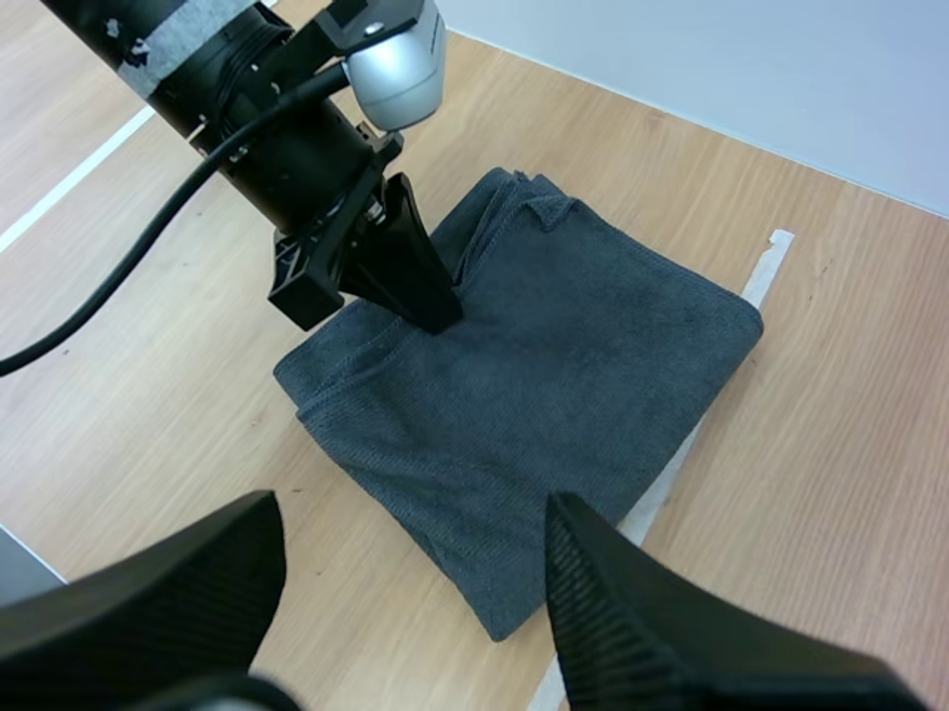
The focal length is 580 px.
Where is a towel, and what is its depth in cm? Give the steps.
Location: (593, 357)
Endpoints: (385, 507), (662, 256)
Apparent size = sqrt((662 - 385)^2 + (507 - 256)^2) = 374 px
Actual size: about 20.4 cm
Distance = focal length * actual size / apparent size = 580 * 20.4 / 374 = 31.6 cm
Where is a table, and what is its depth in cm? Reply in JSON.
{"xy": [831, 446], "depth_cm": 30.0}
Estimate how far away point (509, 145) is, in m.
0.397
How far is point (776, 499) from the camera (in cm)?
29.1
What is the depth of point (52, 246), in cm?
38.4
